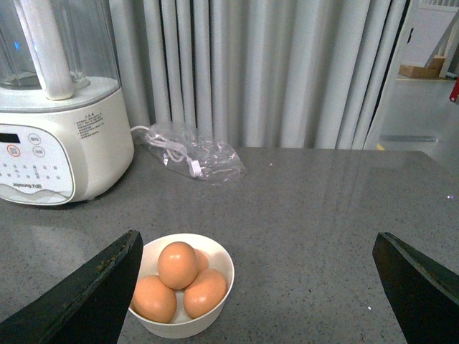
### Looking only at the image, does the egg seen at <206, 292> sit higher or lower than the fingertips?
Lower.

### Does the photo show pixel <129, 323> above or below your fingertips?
Below.

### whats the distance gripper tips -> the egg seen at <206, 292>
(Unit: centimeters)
About 21.2 centimeters.

